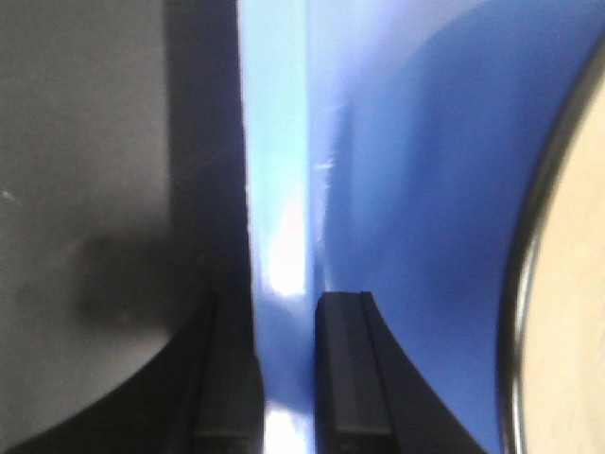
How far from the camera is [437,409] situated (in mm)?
74

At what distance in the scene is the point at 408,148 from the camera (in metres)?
0.143

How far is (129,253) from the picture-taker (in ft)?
0.455

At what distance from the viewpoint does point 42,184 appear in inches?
5.18

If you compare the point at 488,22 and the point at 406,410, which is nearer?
the point at 406,410

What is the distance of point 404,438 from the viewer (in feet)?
0.217

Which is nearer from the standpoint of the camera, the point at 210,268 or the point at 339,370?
the point at 339,370

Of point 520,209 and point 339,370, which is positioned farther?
point 520,209

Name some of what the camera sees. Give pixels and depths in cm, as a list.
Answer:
- disk [577, 283]: 11.0 cm
- tray [397, 189]: 14.4 cm

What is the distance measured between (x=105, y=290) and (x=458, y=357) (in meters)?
0.109

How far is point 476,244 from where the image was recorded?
149 millimetres

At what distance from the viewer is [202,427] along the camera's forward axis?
2.84 inches

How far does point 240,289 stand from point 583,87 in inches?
4.14

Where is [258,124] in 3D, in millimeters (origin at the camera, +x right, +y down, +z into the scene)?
(-7, -17, 93)

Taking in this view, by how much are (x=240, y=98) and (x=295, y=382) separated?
0.277 ft

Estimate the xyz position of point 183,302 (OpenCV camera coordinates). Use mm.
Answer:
(-33, 29, 144)

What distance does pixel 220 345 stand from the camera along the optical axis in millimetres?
89

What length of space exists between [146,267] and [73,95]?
0.053 metres
